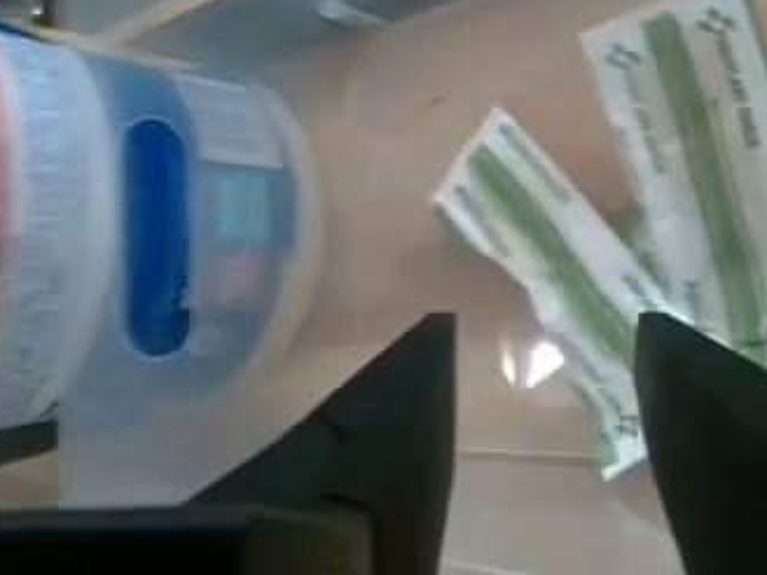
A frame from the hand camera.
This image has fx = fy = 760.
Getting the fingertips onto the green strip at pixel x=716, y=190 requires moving 3.5 centimetres to the right, 0.6 centimetres up and 4.7 centimetres forward.
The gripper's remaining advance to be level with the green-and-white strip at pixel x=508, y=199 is 7.8 centimetres.
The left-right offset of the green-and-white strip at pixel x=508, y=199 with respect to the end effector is 0.5 centimetres to the left.
